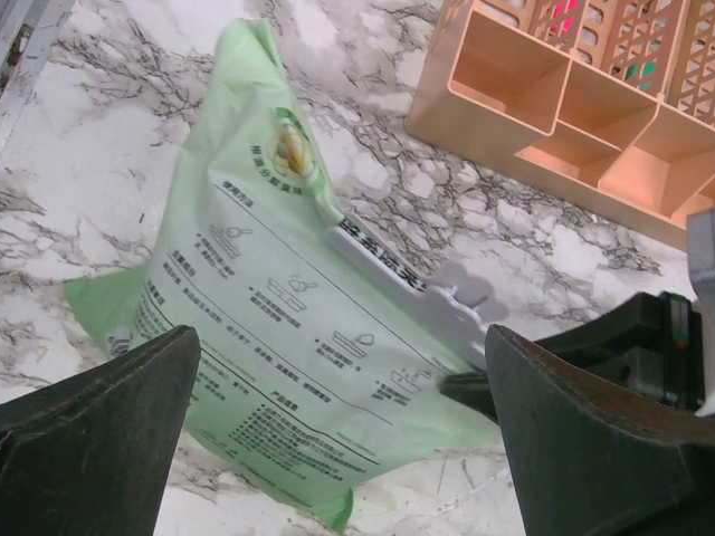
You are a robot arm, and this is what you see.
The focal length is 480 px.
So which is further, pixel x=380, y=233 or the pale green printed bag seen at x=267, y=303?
pixel x=380, y=233
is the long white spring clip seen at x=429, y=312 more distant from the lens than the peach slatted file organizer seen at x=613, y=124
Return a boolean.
False
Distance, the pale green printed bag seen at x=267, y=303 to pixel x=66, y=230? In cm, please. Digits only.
18.5
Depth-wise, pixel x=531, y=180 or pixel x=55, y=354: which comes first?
pixel x=55, y=354
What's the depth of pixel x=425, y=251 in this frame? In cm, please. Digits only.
40.5
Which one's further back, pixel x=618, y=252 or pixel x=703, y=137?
pixel x=618, y=252
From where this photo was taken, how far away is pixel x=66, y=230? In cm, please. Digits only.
34.4
